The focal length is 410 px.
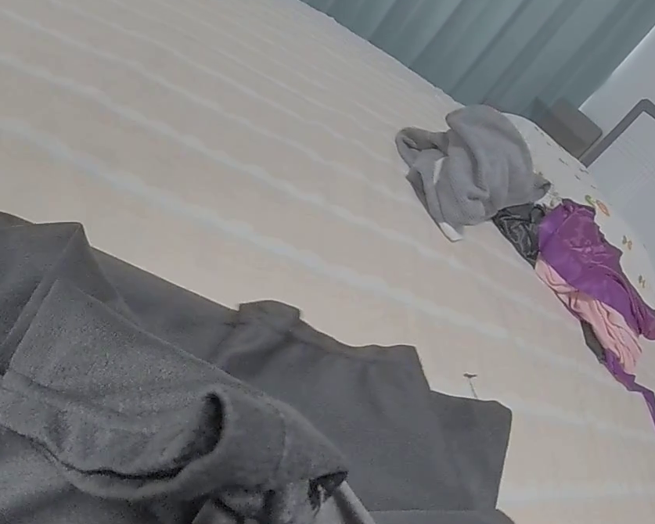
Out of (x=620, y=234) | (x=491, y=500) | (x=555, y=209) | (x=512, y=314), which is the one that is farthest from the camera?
(x=620, y=234)

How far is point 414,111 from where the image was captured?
785 millimetres

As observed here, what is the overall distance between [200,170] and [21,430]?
22.3 centimetres

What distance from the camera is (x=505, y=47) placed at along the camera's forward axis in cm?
145.3

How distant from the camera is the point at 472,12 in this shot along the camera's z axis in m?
1.359

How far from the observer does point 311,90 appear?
534mm

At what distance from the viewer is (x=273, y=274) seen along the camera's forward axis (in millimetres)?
262

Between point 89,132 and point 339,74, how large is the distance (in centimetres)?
52.6

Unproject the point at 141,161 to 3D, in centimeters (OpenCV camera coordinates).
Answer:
(-12.8, -7.0, 25.8)

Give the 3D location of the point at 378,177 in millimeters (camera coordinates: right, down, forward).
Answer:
(58, -96, 455)

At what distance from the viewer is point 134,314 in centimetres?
17.2

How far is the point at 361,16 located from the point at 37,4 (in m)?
1.333

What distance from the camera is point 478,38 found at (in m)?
1.432

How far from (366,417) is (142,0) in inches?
22.03

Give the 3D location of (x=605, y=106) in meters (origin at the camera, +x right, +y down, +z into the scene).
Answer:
(1.130, -0.615, 1.411)

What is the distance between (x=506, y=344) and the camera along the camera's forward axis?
1.241 ft

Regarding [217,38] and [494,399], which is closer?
[494,399]

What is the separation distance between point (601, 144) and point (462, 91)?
595 mm

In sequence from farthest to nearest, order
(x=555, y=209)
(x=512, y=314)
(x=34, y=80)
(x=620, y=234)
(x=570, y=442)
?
(x=620, y=234)
(x=555, y=209)
(x=512, y=314)
(x=570, y=442)
(x=34, y=80)

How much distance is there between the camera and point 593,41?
54.63 inches

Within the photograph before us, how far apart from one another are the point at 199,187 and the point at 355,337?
0.494 feet

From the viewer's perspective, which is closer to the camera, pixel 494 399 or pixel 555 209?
pixel 494 399
